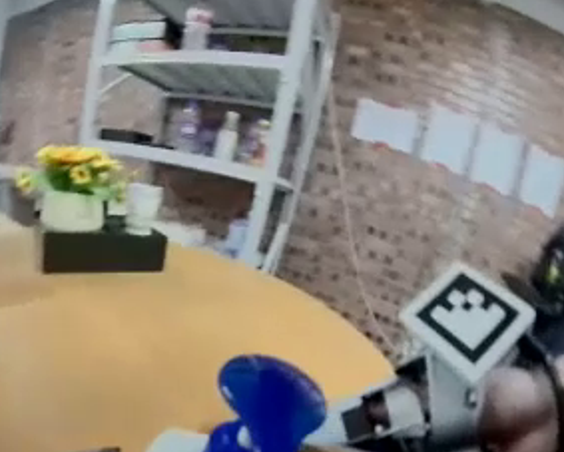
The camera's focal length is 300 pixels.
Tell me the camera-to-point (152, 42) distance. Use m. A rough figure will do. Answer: 1.2 metres.
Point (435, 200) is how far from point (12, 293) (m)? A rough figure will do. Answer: 1.7 metres.
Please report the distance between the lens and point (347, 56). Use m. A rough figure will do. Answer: 1.6 metres.
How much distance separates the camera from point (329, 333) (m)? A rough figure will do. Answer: 0.6 metres.
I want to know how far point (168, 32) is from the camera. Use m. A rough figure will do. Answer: 1.2 metres.
